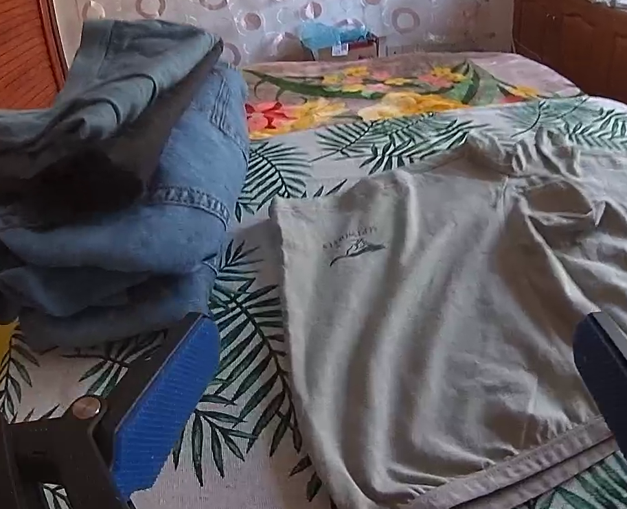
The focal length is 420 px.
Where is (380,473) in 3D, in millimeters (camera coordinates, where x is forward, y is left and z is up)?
(173, -25, -100)

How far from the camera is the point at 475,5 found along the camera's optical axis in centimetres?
181.1

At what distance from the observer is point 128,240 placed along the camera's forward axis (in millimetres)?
221

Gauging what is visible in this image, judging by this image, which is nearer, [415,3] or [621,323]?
[621,323]

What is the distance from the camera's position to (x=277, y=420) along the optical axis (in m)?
0.21

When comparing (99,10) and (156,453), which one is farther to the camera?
(99,10)

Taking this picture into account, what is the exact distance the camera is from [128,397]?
0.262 ft

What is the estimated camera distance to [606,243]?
0.25 m

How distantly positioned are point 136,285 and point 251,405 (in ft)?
0.32

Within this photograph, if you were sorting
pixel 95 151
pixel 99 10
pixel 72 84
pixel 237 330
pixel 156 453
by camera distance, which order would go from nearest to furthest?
pixel 156 453, pixel 95 151, pixel 237 330, pixel 72 84, pixel 99 10

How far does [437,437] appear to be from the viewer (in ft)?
0.60

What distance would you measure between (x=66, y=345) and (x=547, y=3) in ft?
7.25

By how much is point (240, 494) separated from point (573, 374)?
0.18 meters

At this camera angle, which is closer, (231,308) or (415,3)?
(231,308)

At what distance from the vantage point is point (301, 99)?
118.7 cm

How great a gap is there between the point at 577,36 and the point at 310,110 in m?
1.33

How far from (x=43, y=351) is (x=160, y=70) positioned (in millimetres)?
210

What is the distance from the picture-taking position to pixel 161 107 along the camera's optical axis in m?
0.24

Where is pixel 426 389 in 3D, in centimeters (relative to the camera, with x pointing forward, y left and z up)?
(20.4, -5.4, -7.0)

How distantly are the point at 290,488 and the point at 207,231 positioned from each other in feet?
0.48

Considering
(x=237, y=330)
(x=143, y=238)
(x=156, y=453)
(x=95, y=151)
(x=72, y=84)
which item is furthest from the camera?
(x=72, y=84)

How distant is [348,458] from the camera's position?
0.18 metres

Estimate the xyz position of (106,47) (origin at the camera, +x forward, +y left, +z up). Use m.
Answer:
(0.314, 0.193, 0.171)
